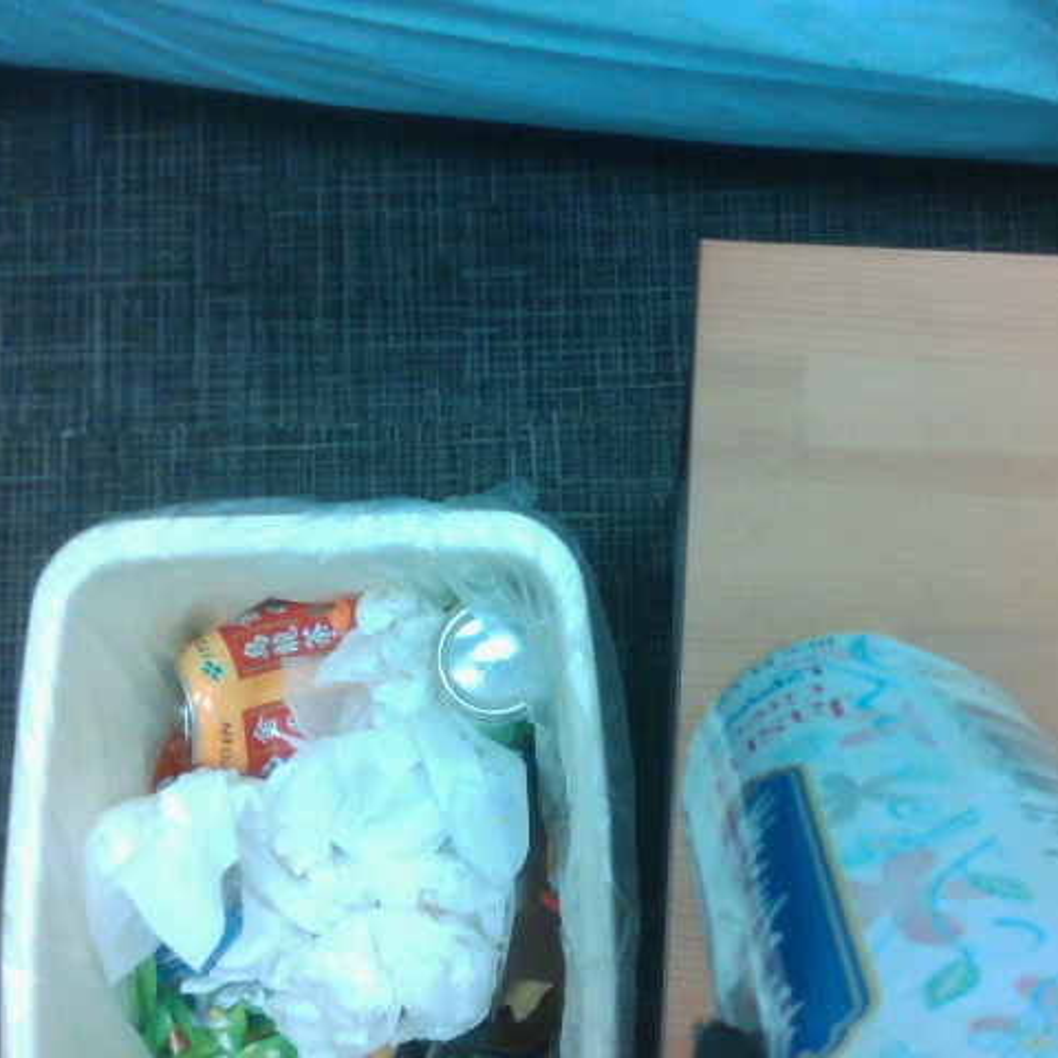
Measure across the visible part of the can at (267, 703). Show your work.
Actual span ≈ 8.9 cm
Edge pixels: (264, 600), (269, 770)
Span in the image = √((269 - 264)² + (770 - 600)²) = 170 px
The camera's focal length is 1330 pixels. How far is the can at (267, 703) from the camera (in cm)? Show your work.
Depth = focal length × actual span / span in the image = 1330 × 8.9 / 170 = 69.6 cm
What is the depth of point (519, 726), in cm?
69.7
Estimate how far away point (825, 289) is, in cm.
45.1
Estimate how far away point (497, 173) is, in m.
0.925
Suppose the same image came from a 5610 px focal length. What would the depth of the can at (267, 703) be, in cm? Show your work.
Depth = focal length × actual span / span in the image = 5610 × 8.9 / 170 = 293.7 cm
